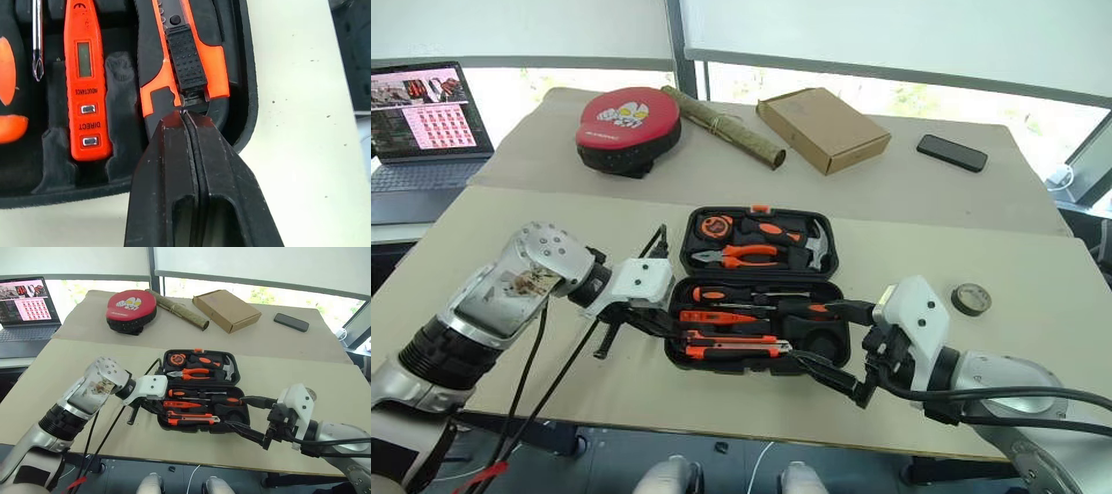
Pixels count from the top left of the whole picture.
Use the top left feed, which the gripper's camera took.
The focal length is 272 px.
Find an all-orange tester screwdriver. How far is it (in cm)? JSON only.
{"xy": [83, 71], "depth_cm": 12.0}
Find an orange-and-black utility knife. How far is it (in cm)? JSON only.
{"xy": [177, 37], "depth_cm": 11.7}
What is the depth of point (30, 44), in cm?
12.8
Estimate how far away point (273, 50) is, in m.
0.151
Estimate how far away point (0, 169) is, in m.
0.114
